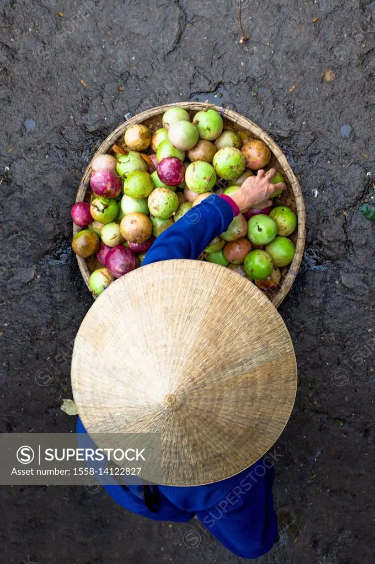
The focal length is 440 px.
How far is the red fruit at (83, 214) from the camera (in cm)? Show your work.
Edge pixels: (81, 202), (81, 227)
True span ≈ 14.6 cm
Span in pixels = 227 − 202 = 25 px
Depth = focal length × true span ÷ span in pixels = 440 × 14.6 ÷ 25 = 257.0 cm
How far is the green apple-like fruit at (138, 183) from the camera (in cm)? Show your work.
Edge pixels: (123, 185), (154, 185)
True span ≈ 16.4 cm
Span in pixels = 154 − 123 = 31 px
Depth = focal length × true span ÷ span in pixels = 440 × 16.4 ÷ 31 = 232.8 cm
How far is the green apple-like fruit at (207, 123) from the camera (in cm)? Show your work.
Edge pixels: (208, 108), (208, 140)
True span ≈ 17.3 cm
Span in pixels = 140 − 108 = 32 px
Depth = focal length × true span ÷ span in pixels = 440 × 17.3 ÷ 32 = 237.9 cm
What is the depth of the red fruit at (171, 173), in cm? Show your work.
Edge pixels: (171, 156), (170, 186)
True span ≈ 15.5 cm
Span in pixels = √((171 − 170)² + (186 − 156)²) = 30 px
Depth = focal length × true span ÷ span in pixels = 440 × 15.5 ÷ 30 = 227.3 cm
